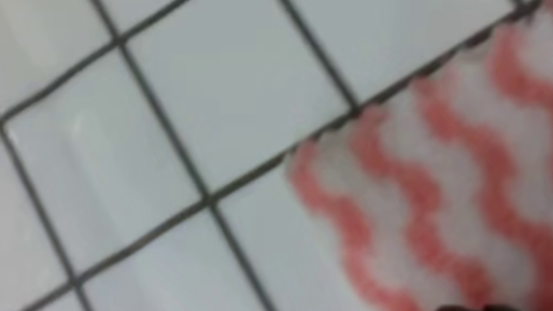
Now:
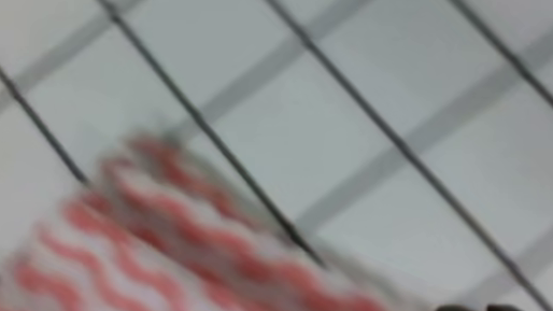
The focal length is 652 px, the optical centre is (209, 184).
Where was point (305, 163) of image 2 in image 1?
out of view
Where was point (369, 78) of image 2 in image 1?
out of view
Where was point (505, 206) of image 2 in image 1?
out of view
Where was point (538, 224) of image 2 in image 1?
out of view
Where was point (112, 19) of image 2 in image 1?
out of view
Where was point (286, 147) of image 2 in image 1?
out of view
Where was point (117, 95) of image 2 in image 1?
out of view
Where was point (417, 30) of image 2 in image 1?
out of view
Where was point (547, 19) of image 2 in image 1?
out of view
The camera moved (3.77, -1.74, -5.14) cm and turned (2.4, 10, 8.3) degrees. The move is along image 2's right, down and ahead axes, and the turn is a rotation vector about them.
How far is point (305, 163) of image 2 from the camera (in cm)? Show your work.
Same point in image 1: out of view, so can't triangulate
Estimated depth ≈ 19.5 cm
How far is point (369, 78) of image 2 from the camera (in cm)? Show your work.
Same point in image 1: out of view, so can't triangulate
Estimated depth ≈ 19.5 cm
